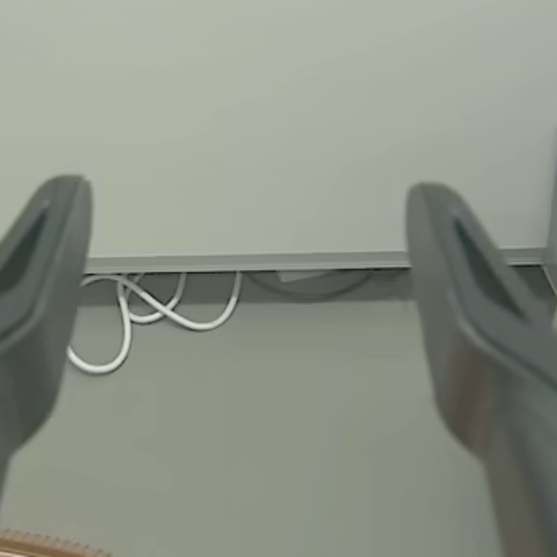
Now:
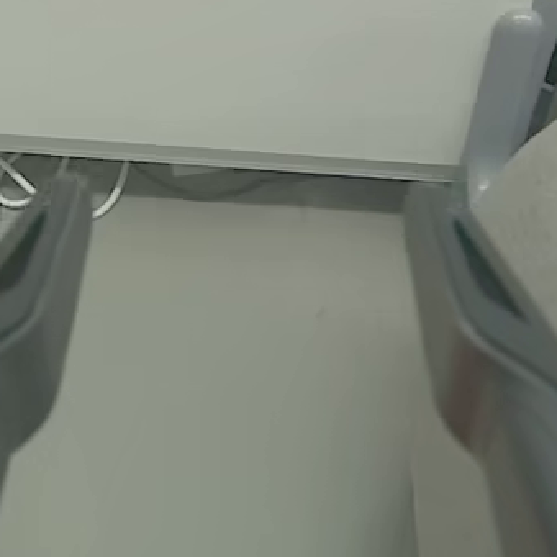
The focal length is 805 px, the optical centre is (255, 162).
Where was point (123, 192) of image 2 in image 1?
[239, 300]
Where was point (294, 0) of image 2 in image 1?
[379, 115]
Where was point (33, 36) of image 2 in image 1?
[155, 169]
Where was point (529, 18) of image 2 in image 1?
out of view
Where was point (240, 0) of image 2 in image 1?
[332, 120]
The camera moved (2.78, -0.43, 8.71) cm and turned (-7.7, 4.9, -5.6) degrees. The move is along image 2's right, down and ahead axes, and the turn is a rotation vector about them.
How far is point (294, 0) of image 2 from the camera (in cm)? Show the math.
Same point in image 1: (379, 115)
Lens distortion: small
Without the rotation = (379, 115) rotated by (7.7, -4.9, 5.6) degrees = (320, 15)
Shift in x = 320 - 294 = 26 px
Pixels from centre = 320 - 255 = 65 px
Depth = (focal length × move right - pixels from centre × move ahead) / shift = (805 × 2.78 - 65 × 8.71) / 26 = (2237.9 - 566.15) / 26 = 1671.75 / 26 = 64.3 cm
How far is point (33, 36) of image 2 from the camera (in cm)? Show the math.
Same point in image 1: (155, 169)
Lens distortion: small
Without the rotation = (155, 169) rotated by (7.7, -4.9, 5.6) degrees = (88, 46)
Shift in x = 88 - 33 = 55 px
Pixels from centre = 88 - 255 = -167 px
Depth = (focal length × move right - pixels from centre × move ahead) / shift = (805 × 2.78 - (-167) × 8.71) / 55 = (2237.9 - (-1454.57)) / 55 = 3692.47 / 55 = 67.1 cm
